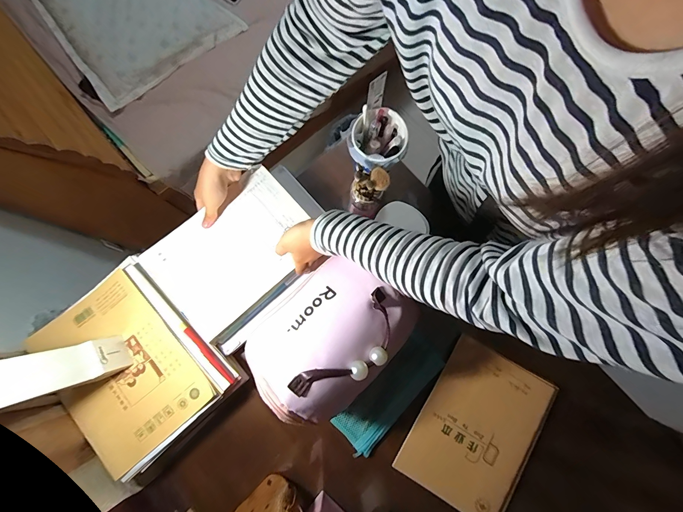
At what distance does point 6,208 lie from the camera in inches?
29.28

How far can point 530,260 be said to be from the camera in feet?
0.779

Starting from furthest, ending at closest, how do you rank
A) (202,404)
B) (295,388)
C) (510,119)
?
(202,404) > (295,388) > (510,119)

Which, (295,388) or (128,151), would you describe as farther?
(128,151)

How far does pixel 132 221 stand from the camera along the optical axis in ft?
3.335

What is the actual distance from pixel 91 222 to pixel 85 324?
54.9 centimetres

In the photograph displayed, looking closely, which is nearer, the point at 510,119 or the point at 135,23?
the point at 510,119

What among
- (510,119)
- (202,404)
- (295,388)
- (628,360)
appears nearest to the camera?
(628,360)

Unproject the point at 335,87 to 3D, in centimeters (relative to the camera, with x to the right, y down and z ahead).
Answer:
(-0.8, -21.3, 40.4)

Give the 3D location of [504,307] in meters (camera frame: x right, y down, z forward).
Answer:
(0.139, 0.044, 0.272)

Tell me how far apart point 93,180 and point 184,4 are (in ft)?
2.094

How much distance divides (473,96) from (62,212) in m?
1.036

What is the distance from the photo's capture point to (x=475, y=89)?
0.755 feet

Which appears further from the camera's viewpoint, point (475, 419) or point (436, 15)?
point (475, 419)

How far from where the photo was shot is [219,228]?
0.551 m

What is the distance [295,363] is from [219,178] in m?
0.295

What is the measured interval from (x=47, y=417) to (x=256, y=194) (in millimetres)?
444

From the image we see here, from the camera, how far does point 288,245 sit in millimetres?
448

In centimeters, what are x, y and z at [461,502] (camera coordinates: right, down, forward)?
(20.0, 41.1, 53.0)

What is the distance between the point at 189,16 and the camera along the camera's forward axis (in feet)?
3.303

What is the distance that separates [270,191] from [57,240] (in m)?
0.725

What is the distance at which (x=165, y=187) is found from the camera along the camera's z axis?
40.31 inches

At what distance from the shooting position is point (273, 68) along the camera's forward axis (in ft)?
1.254
